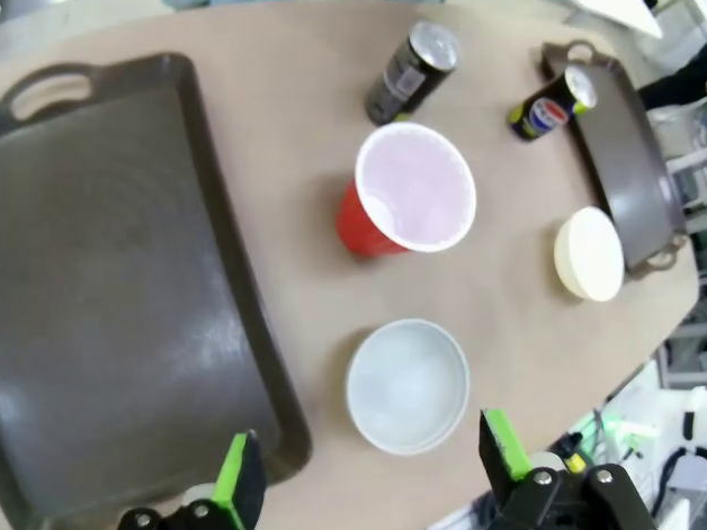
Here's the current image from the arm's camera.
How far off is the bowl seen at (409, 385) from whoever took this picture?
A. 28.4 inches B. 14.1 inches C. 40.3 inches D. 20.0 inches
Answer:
B. 14.1 inches
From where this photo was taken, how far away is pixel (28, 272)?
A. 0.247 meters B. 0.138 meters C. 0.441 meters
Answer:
A. 0.247 meters
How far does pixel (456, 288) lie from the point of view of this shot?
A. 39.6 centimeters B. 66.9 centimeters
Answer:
A. 39.6 centimeters
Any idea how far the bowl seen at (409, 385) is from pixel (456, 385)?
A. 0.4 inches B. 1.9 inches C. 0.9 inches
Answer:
B. 1.9 inches
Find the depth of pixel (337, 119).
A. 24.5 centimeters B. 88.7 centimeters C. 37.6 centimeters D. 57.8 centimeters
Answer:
C. 37.6 centimeters
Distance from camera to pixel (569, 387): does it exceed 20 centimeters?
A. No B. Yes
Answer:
B. Yes
